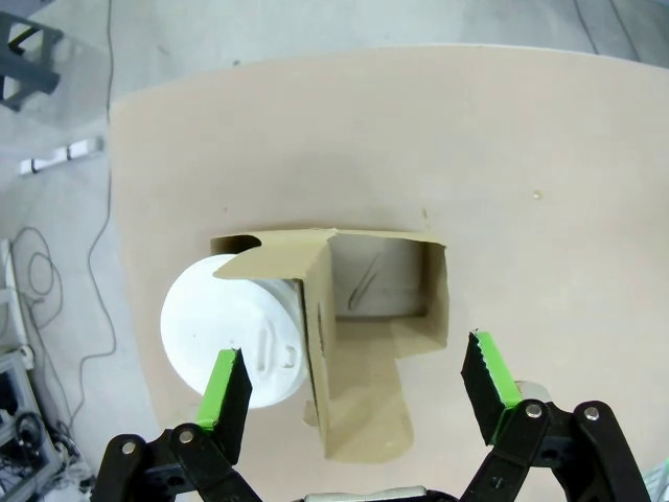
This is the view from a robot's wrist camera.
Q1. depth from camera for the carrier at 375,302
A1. 37.0 centimeters

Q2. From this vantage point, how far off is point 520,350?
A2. 36.9 centimeters

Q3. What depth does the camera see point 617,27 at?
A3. 105.8 centimeters

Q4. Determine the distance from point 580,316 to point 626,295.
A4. 7.5 centimeters

